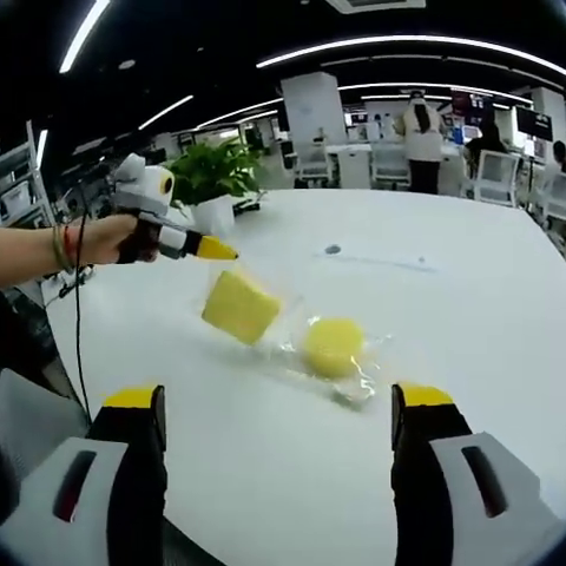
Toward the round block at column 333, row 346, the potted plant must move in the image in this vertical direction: down.
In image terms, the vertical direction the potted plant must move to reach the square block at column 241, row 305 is down.
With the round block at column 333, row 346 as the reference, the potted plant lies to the left in the picture.
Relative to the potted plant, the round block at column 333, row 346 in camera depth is closer.
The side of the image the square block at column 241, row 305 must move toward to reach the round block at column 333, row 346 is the right.
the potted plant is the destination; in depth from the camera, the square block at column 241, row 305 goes farther
